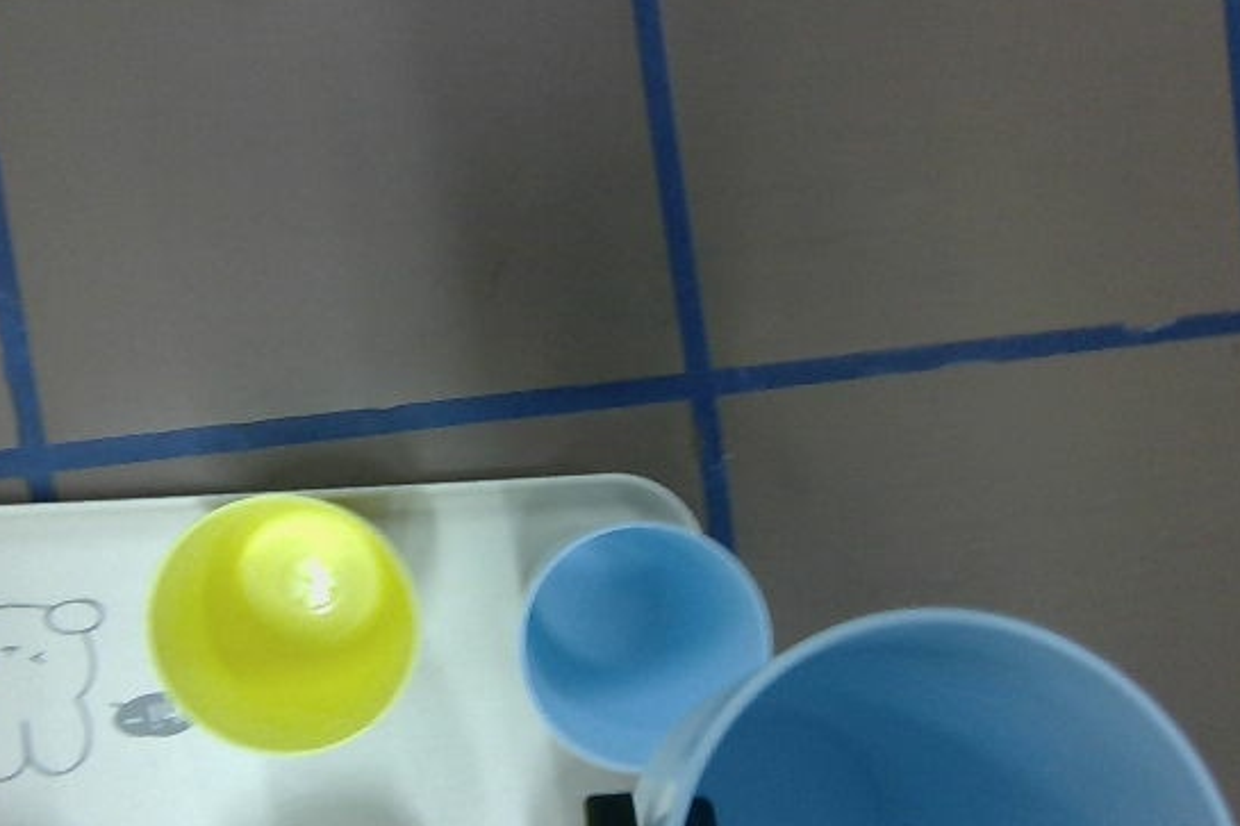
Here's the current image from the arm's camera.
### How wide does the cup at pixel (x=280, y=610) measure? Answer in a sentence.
To fit around the cup at pixel (x=280, y=610), the fingers should spread 7.5 centimetres.

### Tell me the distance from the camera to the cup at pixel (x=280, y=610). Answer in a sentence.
The range from the camera to the cup at pixel (x=280, y=610) is 35.3 centimetres.

